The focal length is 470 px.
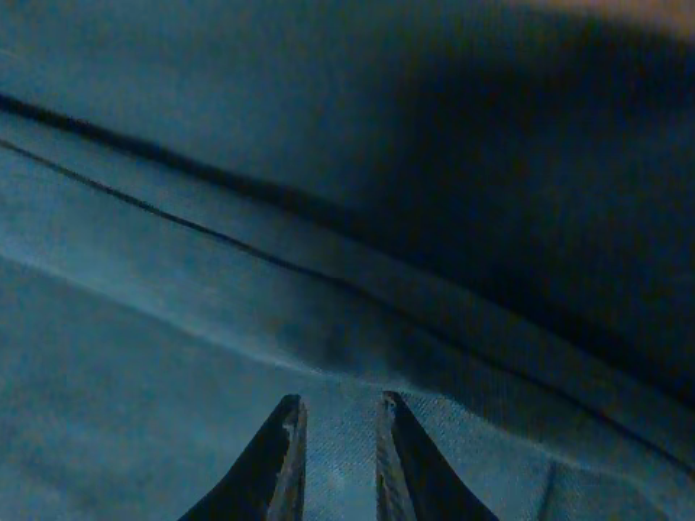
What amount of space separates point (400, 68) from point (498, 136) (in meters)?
0.028

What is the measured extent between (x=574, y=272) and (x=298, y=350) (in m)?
0.070

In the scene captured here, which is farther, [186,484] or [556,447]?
[186,484]

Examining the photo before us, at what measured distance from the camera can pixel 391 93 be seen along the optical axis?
0.362 feet

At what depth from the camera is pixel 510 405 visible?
0.372 feet

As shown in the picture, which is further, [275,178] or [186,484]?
[186,484]

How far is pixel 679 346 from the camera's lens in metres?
0.108

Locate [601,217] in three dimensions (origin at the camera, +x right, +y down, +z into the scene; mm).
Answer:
(58, -10, 107)

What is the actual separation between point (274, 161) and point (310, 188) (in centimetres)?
1.2

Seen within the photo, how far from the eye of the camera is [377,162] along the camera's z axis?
0.375 feet

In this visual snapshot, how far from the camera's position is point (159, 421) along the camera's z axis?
0.140 meters

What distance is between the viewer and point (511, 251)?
0.368 ft

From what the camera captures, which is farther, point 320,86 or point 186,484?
point 186,484

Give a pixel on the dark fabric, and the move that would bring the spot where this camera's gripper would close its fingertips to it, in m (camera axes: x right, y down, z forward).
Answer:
[99,290], offset (-0.071, -0.026, 0.041)

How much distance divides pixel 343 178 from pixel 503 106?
40mm

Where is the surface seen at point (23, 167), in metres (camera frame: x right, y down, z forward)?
(-0.092, -0.027, 0.131)

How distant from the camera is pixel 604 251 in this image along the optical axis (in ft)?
0.354

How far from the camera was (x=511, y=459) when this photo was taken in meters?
0.117
